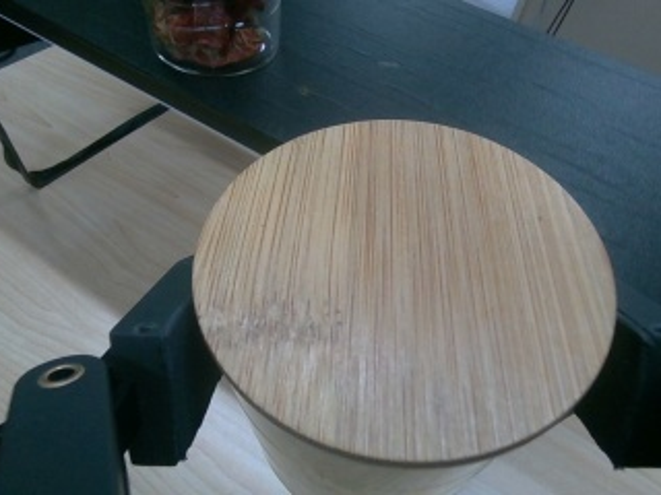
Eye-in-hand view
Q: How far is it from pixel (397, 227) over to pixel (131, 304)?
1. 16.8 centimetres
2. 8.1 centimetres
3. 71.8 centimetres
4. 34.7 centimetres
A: 4
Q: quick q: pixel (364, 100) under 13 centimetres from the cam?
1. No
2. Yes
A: 1
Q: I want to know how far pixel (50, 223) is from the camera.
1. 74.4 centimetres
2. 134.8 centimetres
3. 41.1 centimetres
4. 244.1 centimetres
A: 3
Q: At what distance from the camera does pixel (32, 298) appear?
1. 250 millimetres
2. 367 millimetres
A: 2
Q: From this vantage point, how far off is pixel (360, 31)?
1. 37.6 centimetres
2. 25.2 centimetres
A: 2
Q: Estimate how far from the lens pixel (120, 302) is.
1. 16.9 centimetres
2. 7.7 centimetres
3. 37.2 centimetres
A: 3
